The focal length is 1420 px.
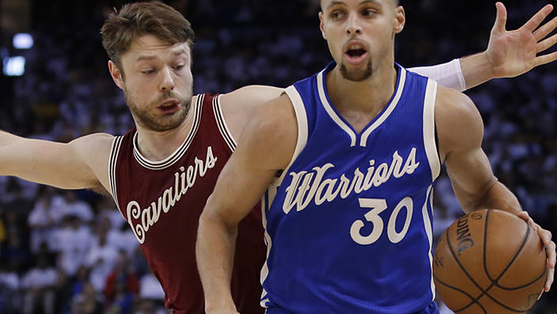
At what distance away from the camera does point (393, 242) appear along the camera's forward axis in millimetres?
5012

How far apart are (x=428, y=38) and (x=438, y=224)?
10.9m

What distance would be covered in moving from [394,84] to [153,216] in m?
1.74

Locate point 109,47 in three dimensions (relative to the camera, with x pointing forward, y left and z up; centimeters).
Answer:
(666, 79, 51)

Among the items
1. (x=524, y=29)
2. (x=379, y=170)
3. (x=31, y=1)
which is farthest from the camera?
(x=31, y=1)

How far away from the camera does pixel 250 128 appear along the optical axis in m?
4.96

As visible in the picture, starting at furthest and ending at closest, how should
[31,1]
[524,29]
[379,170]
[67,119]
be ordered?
1. [31,1]
2. [67,119]
3. [524,29]
4. [379,170]

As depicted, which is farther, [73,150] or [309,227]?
[73,150]

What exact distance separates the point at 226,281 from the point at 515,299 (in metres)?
1.06

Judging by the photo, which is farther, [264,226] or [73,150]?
[73,150]

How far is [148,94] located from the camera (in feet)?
20.7

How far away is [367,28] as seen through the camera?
15.9ft

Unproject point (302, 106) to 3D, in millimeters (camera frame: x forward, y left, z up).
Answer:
(5012, -85, 178)

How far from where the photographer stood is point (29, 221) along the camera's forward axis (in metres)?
21.8

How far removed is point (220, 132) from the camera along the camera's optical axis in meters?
6.52

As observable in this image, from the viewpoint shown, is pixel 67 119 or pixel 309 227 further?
pixel 67 119

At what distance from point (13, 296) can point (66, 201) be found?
100 inches

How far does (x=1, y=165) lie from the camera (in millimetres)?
7199

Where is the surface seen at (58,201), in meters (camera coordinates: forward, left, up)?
(22.00, 3.41, -0.68)

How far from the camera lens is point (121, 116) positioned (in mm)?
26562

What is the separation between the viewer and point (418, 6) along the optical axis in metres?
30.4

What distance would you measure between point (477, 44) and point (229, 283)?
77.1ft

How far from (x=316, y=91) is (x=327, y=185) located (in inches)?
14.8
